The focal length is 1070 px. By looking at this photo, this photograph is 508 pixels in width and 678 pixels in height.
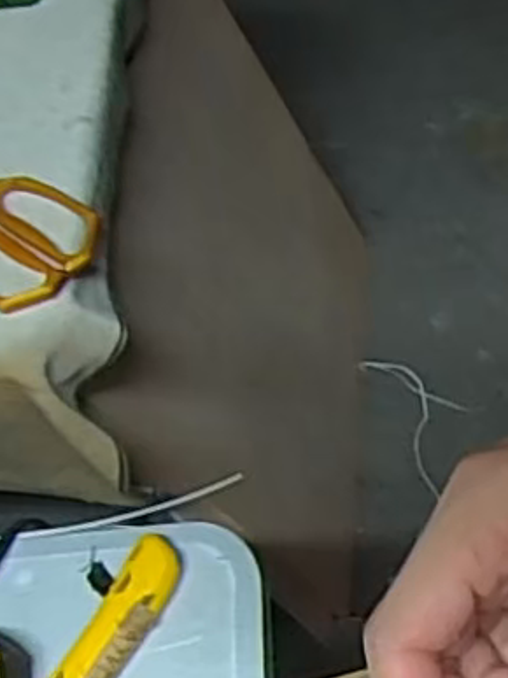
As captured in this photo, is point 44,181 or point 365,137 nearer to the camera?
point 44,181

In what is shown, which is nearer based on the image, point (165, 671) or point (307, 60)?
point (165, 671)

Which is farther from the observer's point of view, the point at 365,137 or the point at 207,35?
the point at 365,137

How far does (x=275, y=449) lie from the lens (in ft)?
3.97

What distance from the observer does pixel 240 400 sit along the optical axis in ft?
3.82

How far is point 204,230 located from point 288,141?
0.34 m

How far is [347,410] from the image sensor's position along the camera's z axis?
4.791 ft

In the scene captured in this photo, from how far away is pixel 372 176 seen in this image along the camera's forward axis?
1.79 metres

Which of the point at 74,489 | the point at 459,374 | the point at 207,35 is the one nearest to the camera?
the point at 74,489

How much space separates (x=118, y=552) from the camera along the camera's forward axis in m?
0.66

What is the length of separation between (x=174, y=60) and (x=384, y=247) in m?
0.56

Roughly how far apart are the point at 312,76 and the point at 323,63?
3.1 centimetres

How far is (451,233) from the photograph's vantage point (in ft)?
5.29

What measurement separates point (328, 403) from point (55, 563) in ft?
2.57

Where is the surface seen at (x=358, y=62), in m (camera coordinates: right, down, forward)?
(0.185, -0.489, 1.881)

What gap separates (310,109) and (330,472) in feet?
2.50

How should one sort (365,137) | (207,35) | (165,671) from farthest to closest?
(365,137), (207,35), (165,671)

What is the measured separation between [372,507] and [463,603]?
1.20 m

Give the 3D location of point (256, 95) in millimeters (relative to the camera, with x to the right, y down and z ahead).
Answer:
(5, -302, 1335)

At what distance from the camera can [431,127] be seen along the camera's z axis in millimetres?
1807

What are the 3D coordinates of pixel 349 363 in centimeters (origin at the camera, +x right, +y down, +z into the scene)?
(13.4, 3.4, 148.7)

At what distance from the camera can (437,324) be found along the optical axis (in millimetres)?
1535

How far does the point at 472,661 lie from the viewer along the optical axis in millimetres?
279
